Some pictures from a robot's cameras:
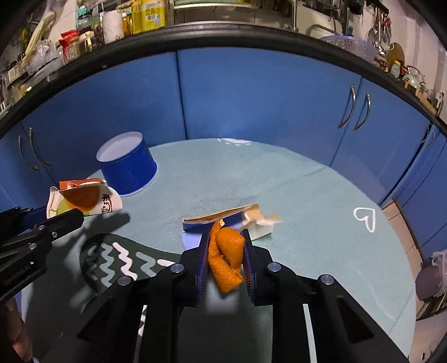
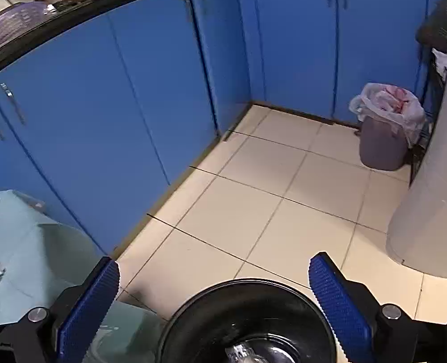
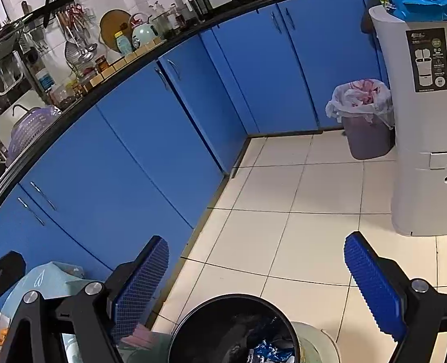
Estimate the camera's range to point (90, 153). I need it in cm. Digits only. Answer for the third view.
74.7
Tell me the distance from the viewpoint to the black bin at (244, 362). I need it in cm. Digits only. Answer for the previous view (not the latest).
44.6
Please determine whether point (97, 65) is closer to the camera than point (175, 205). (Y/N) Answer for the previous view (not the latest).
Y
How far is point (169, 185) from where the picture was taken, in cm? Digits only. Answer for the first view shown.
21.6
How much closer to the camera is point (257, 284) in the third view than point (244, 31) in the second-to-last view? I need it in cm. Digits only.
33.9
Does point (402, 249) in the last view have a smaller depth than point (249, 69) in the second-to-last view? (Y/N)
Y
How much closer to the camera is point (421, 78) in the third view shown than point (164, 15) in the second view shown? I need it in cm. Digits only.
43.4
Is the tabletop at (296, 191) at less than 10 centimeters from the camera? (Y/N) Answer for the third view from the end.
N
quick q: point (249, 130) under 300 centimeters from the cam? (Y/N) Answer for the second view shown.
Y
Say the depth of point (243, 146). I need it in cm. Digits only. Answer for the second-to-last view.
127.8
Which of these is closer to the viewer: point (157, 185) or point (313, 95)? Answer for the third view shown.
point (157, 185)
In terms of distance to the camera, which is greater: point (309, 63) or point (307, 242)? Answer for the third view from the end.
point (309, 63)
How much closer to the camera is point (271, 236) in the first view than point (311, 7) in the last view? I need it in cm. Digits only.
65.7
